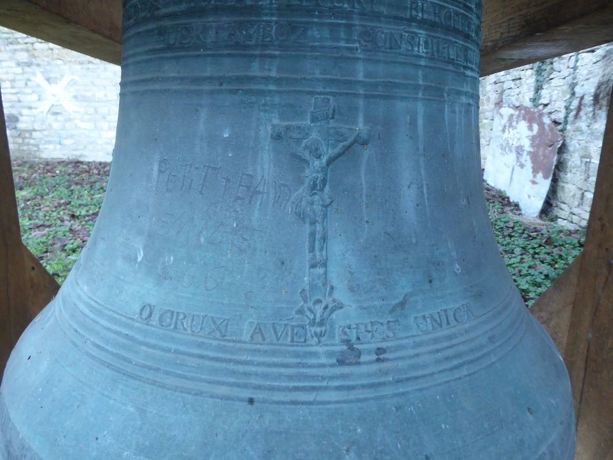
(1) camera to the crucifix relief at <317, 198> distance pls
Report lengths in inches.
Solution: That's 50.8in.
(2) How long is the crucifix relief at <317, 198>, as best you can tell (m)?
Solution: I make the crucifix relief at <317, 198> about 0.391m.
